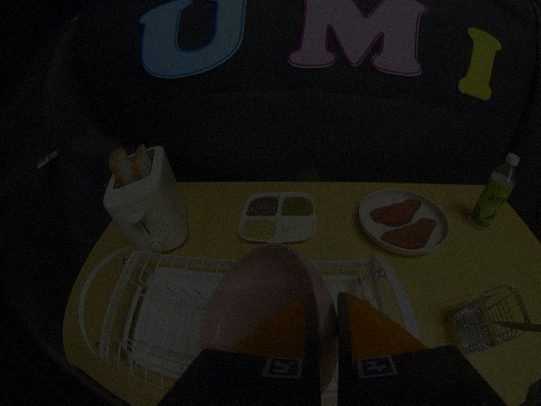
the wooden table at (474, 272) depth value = 11.7 in
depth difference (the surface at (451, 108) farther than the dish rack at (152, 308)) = 6.0 in
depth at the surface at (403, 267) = 13.7 in
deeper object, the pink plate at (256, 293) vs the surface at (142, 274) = the surface at (142, 274)
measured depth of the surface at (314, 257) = 15.5 in
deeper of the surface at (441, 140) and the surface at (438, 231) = the surface at (441, 140)
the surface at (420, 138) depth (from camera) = 21.3 in
